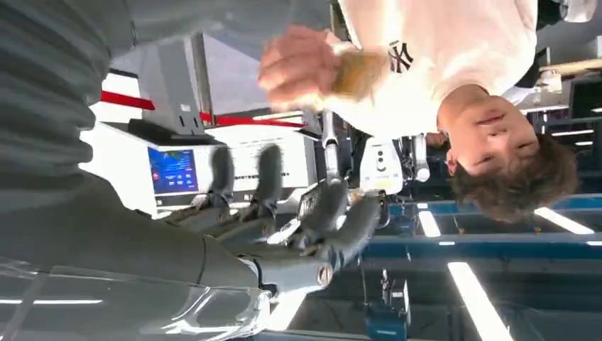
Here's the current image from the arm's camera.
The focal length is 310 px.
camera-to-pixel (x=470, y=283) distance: 2.9 m.
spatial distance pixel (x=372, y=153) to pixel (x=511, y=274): 2.7 m.
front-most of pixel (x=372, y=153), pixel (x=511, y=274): Pixel (x=372, y=153).
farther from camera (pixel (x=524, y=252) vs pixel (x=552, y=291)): Pixel (x=524, y=252).
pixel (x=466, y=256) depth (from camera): 3.7 m.
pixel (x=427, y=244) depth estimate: 3.7 m.
